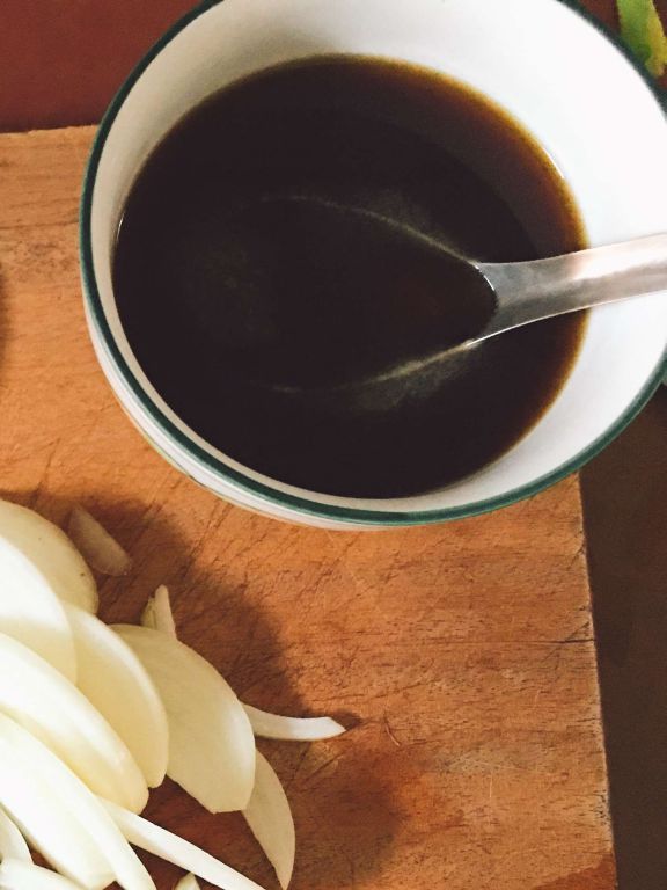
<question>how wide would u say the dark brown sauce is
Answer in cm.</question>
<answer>9.7 centimeters</answer>
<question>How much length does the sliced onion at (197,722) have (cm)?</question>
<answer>4.3 centimeters</answer>
